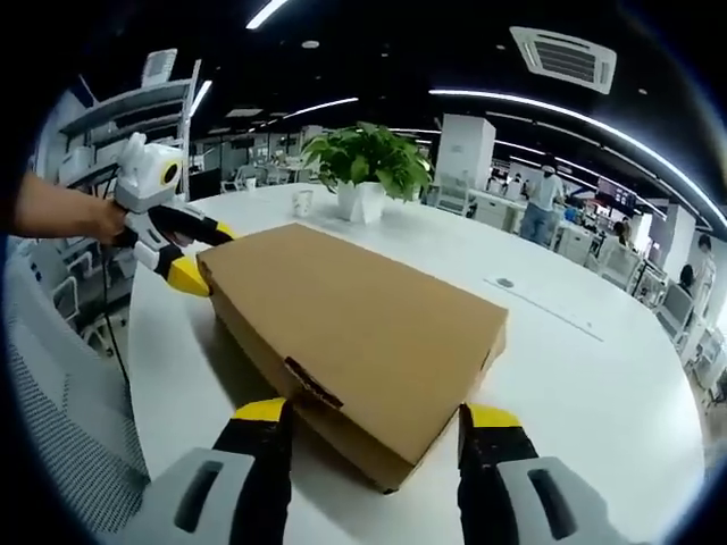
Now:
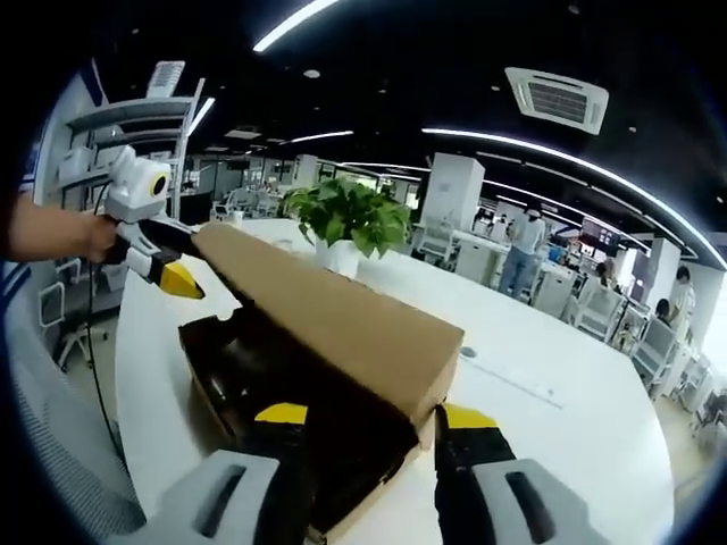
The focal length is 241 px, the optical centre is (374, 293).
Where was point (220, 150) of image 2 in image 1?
[223, 131]
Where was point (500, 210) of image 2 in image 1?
[513, 170]
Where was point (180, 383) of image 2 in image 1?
[202, 324]
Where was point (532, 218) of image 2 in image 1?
[547, 174]
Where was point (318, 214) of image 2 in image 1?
[340, 158]
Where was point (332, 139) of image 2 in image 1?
[336, 107]
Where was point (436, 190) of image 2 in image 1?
[448, 151]
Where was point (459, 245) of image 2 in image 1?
[475, 203]
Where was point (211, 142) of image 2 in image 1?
[213, 124]
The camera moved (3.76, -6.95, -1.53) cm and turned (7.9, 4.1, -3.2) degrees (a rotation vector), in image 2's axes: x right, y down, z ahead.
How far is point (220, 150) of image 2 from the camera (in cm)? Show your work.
Same point in image 1: (223, 131)
Lens distortion: too large to triangulate
Depth ≈ 458.3 cm
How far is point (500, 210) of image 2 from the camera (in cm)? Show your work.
Same point in image 1: (513, 170)
Lens distortion: too large to triangulate
Depth ≈ 547.8 cm
